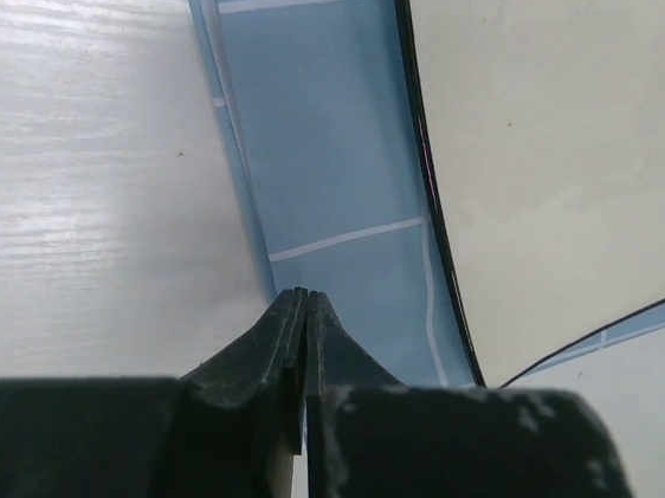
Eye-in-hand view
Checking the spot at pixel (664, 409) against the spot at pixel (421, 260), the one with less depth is the spot at pixel (421, 260).
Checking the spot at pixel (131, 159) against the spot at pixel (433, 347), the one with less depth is the spot at pixel (131, 159).
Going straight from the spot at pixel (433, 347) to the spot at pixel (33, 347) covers 6.3in.
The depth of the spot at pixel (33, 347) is 6.4in.
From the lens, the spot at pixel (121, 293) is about 6.4in away.
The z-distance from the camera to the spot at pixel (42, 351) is 6.4in.
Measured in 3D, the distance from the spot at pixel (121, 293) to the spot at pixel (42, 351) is 1.5in.
